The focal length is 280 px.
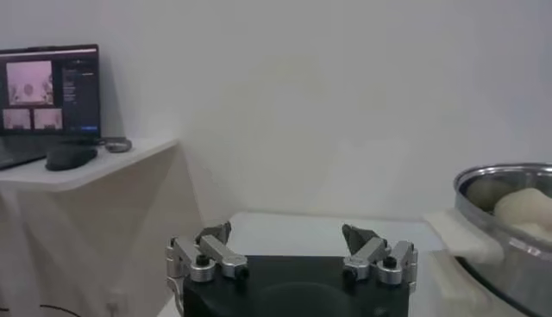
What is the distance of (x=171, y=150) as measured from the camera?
2.585ft

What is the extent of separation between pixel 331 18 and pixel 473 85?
1.111ft

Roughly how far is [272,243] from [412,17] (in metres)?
0.568

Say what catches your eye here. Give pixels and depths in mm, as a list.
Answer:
- lit laptop (47, 90): 782 mm

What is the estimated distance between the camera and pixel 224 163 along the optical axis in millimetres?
764

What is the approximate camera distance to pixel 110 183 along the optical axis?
0.861 meters

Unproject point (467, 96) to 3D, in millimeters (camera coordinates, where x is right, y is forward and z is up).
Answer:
(413, 609, 136)

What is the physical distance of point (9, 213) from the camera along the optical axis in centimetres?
95.1

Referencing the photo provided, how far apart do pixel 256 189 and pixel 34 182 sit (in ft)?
1.505

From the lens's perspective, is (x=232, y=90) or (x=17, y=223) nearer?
(x=232, y=90)

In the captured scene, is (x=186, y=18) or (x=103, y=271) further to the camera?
(x=103, y=271)

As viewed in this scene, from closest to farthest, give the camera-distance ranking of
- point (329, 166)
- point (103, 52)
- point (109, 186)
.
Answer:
1. point (329, 166)
2. point (103, 52)
3. point (109, 186)

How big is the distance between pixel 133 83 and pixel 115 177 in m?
0.295

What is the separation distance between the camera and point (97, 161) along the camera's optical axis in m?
0.581

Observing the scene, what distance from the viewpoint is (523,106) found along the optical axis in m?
0.592

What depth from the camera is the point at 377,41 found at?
61.8cm

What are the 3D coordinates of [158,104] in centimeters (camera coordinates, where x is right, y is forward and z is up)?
(-32.1, 76.2, 14.9)

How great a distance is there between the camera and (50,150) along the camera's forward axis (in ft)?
1.831
